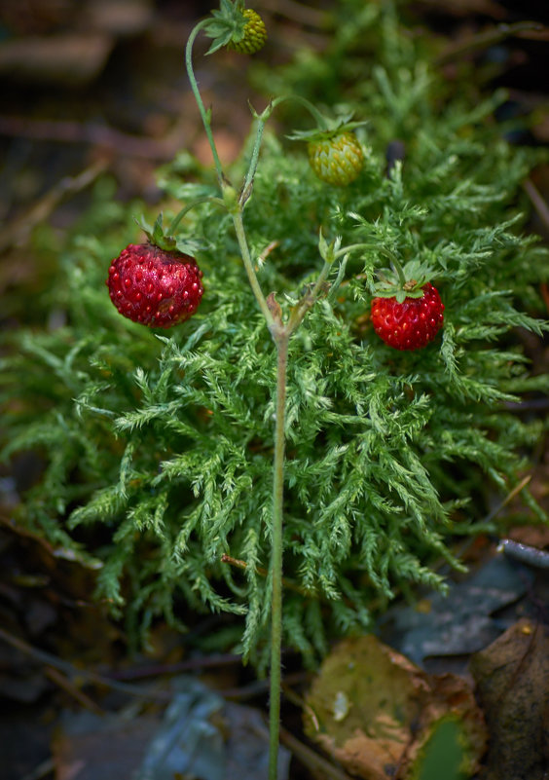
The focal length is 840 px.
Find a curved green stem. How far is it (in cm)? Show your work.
Position in the image: (199, 97)
Edges: (193, 29), (220, 185)
Apparent size = √((220 − 193)² + (185 − 29)²) = 158 px
Real size ≈ 2.0 cm
Depth = focal length × real size / apparent size = 840 × 2.0 / 158 = 10.6 cm
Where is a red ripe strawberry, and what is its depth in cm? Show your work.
Position in the image: (155, 285)
Edges: (109, 272), (201, 298)
Apparent size = √((201 − 109)² + (298 − 272)²) = 96 px
Real size ≈ 1.3 cm
Depth = focal length × real size / apparent size = 840 × 1.3 / 96 = 11.4 cm
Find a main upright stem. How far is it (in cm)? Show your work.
Position in the image: (276, 553)
Edges: (273, 779), (280, 335)
Apparent size = √((280 − 273)² + (779 − 335)²) = 444 px
Real size ≈ 5.4 cm
Depth = focal length × real size / apparent size = 840 × 5.4 / 444 = 10.2 cm
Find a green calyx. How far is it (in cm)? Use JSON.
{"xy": [167, 238], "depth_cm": 11.6}
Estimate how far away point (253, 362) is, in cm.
11.8
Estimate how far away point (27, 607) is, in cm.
14.1
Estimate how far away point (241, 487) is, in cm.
11.5
